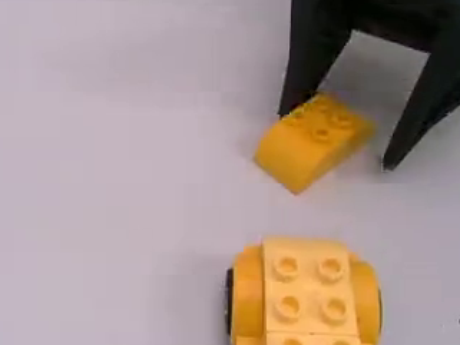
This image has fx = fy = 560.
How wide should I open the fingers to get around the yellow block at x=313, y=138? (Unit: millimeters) ~34 millimeters
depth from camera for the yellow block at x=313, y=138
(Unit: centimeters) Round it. ~28 centimeters
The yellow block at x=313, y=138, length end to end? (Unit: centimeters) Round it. ~5 centimeters
